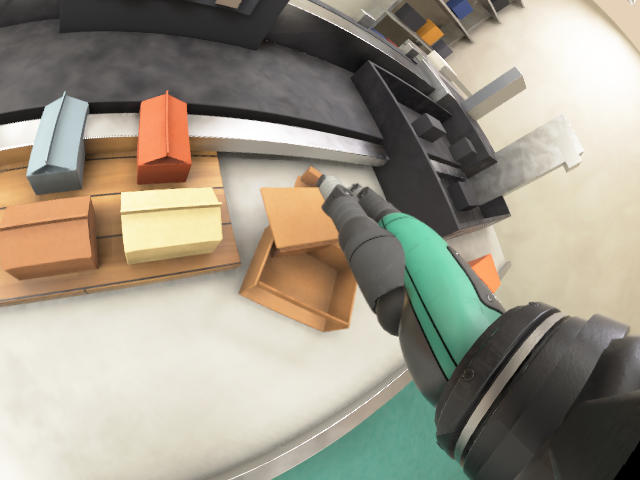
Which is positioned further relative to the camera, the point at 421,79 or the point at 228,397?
the point at 421,79

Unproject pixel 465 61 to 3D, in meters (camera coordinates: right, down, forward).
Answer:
(1.675, -2.055, 2.235)

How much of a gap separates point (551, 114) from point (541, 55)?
680 millimetres

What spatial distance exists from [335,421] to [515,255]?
2785 millimetres

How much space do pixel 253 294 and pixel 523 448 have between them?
0.998 feet

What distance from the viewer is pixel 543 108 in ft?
5.666

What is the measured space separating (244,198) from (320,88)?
294 millimetres

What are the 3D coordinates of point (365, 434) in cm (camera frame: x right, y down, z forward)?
(24.7, 105.4, 115.0)

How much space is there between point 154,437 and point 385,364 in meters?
0.349

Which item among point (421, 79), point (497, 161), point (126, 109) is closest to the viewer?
point (126, 109)

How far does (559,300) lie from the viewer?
1840mm

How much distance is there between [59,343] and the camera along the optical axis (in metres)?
0.156

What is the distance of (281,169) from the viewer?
413mm

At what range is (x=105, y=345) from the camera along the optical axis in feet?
0.619

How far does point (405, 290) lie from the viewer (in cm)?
9.2

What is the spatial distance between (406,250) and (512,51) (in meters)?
3.323

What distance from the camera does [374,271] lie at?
0.103 metres

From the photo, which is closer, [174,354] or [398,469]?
[174,354]

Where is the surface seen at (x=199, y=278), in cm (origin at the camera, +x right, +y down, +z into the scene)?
(-13.8, 4.4, 27.9)

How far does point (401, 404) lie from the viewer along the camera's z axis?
136.8 centimetres

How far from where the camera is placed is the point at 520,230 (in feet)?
7.063

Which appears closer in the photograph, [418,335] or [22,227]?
[418,335]

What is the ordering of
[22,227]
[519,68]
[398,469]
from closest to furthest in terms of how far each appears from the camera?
[22,227], [398,469], [519,68]
